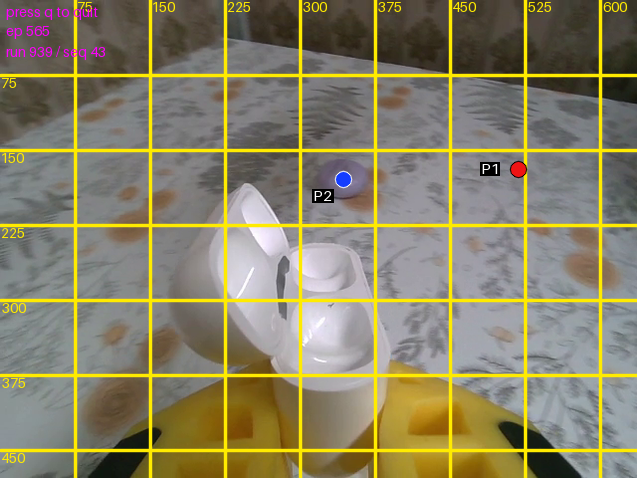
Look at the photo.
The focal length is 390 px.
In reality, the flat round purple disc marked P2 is 2.0 inches wide.
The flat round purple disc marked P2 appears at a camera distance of 14.7 inches.
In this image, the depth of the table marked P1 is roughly 16.1 inches.
